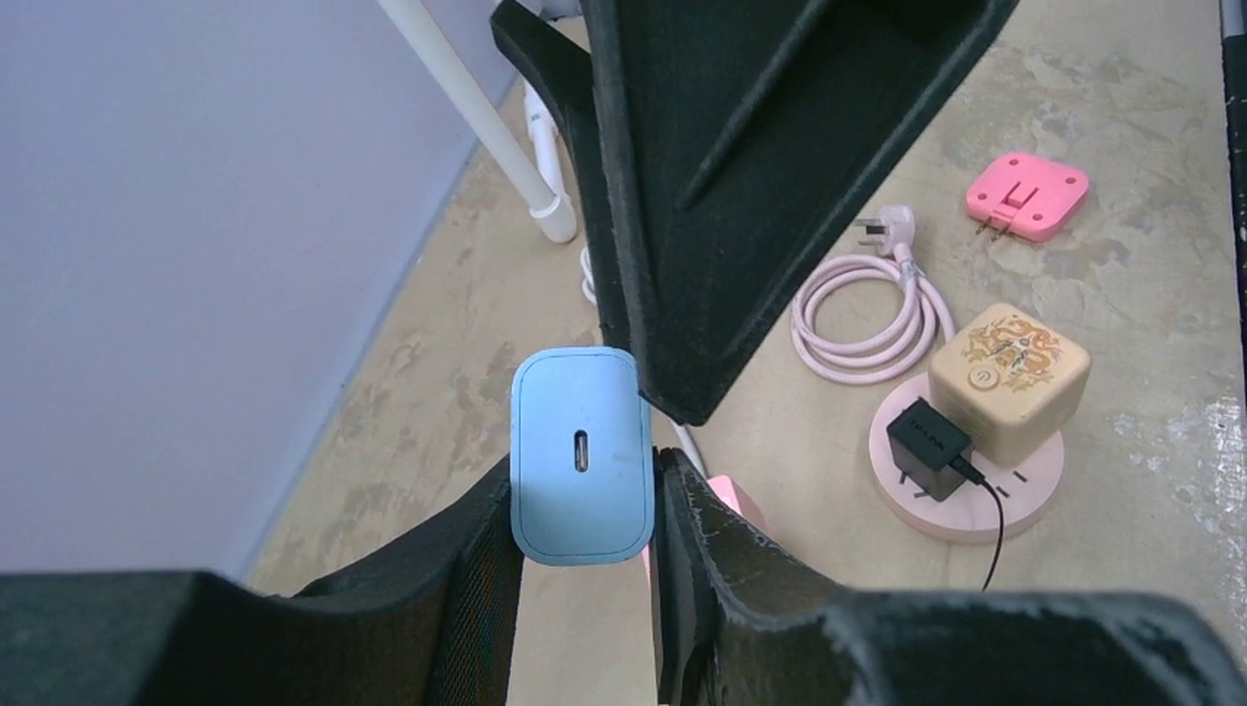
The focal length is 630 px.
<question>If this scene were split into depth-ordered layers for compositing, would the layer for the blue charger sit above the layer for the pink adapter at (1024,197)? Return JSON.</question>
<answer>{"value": "yes"}</answer>
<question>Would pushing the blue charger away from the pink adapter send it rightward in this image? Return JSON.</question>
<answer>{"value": "no"}</answer>
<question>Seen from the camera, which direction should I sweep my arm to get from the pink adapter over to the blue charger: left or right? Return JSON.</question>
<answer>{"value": "left"}</answer>
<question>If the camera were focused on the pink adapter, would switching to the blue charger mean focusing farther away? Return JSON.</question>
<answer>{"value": "no"}</answer>
